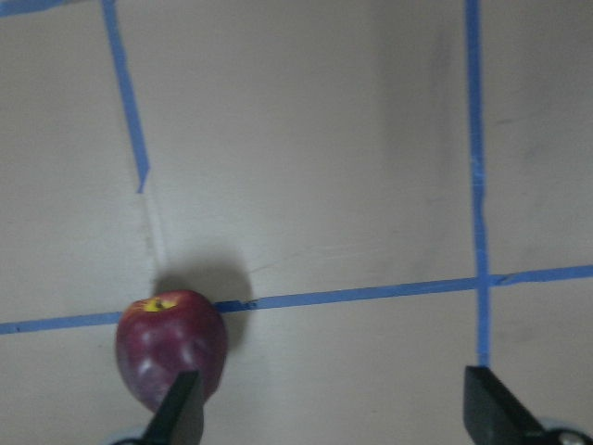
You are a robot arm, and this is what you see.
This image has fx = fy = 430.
Q1. Hey, is the red apple within 0.08 meters of your fingertips right now?
A1. no

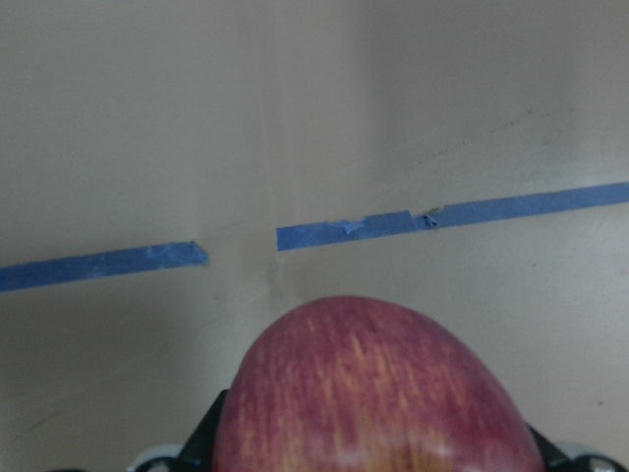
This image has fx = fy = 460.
Q2. Hey, is the red apple within 0.08 meters of your fingertips right now?
A2. yes

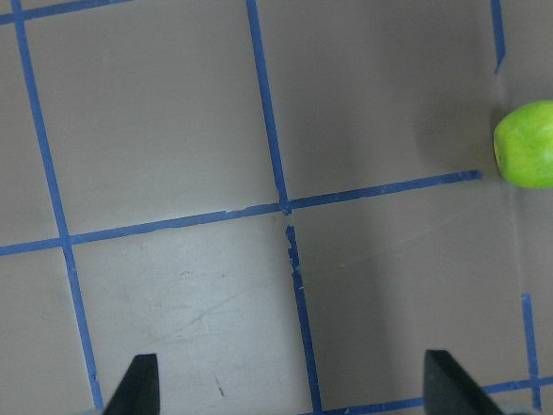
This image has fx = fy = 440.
Q3. Hey, is the green apple within 0.9 meters of your fingertips right now?
A3. yes

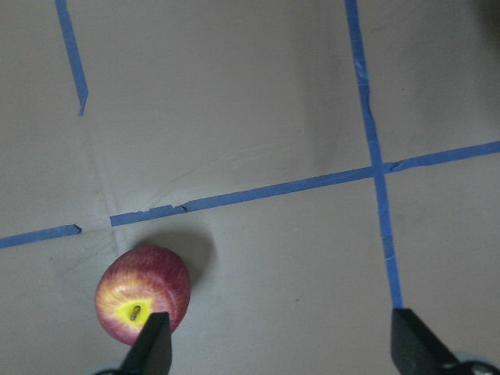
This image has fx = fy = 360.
Q4. Hey, is the red apple within 0.3 meters of your fingertips right now?
A4. yes

